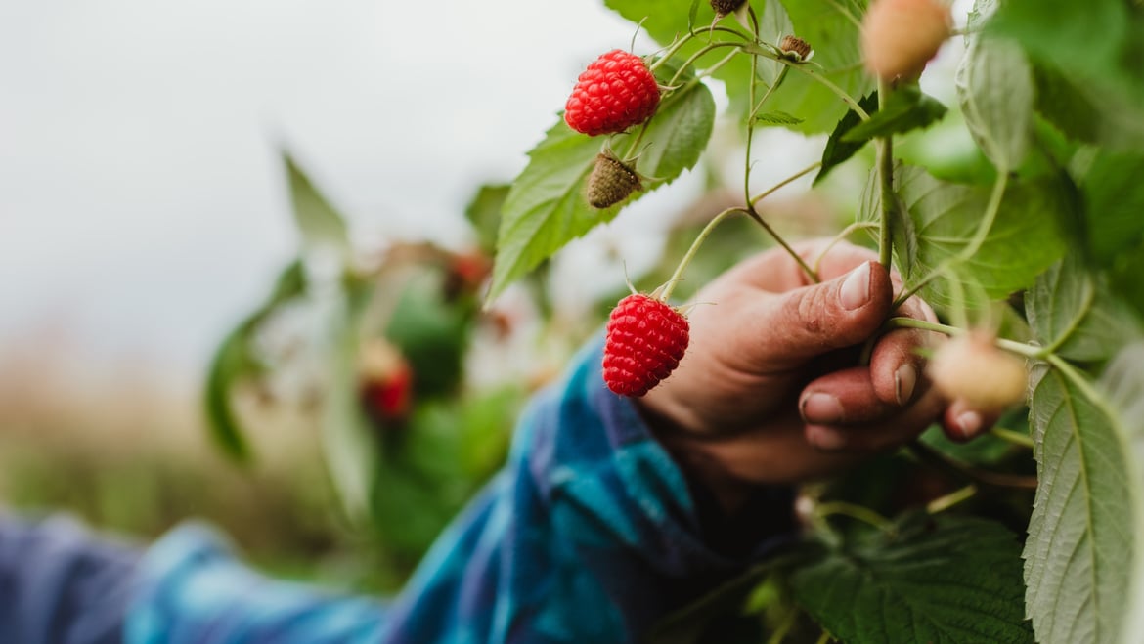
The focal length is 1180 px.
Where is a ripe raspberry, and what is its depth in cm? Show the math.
Pixel: (643, 344)
Edges: (621, 395), (661, 301)
Size in the image = √((661 − 621)² + (395 − 301)²) = 102 px
Physical size ≈ 2.3 cm
Depth = focal length × physical size ÷ size in the image = 1180 × 2.3 ÷ 102 = 26.6 cm
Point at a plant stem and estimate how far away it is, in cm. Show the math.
Pixel: (884, 182)
Edges: (882, 79), (887, 269)
Size in the image = √((887 − 882)² + (269 − 79)²) = 190 px
Physical size ≈ 4.1 cm
Depth = focal length × physical size ÷ size in the image = 1180 × 4.1 ÷ 190 = 25.5 cm
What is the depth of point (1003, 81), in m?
0.22
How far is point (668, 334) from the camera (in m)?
0.27
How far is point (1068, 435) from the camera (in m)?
0.24
